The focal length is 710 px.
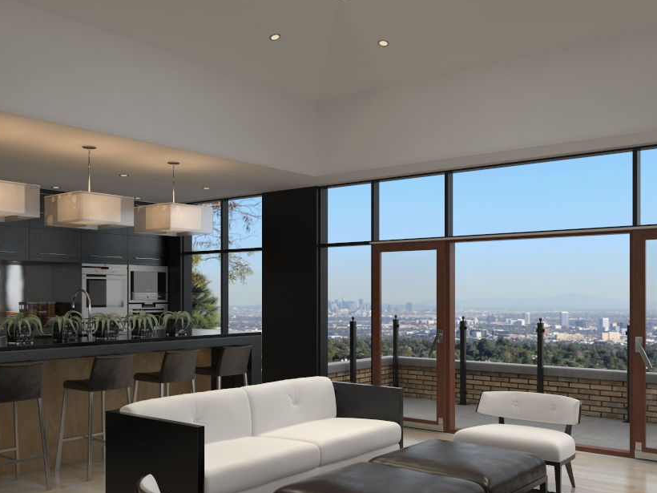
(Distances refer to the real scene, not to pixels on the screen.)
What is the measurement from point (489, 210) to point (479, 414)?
267cm

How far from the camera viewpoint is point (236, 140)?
688 cm

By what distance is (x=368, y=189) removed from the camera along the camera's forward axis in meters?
8.15

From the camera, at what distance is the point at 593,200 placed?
663 centimetres

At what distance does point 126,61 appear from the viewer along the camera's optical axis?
19.3ft

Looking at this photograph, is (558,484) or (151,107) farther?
(151,107)

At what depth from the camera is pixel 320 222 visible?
8487 millimetres

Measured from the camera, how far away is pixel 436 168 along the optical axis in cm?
740

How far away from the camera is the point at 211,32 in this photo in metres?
6.13

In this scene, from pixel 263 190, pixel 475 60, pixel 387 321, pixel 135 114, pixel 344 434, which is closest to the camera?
pixel 344 434

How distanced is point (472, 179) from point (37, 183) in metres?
4.95

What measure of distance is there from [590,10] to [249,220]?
490 centimetres

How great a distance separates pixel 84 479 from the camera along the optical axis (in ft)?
17.4

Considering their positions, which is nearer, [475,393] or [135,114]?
[135,114]

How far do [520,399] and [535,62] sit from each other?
9.67 ft

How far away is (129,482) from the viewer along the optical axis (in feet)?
12.8

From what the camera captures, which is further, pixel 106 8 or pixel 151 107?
pixel 151 107

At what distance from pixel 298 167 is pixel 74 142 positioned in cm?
244

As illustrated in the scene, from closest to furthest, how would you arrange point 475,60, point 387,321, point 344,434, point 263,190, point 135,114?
point 344,434, point 135,114, point 475,60, point 387,321, point 263,190

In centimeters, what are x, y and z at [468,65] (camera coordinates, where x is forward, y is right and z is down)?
(676, 129, -167)

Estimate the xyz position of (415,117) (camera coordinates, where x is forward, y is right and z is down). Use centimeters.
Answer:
(712, 85, -126)

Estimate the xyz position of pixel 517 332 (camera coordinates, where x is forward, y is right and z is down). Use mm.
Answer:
(8871, 2360, 1074)

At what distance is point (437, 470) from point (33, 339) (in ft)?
10.6
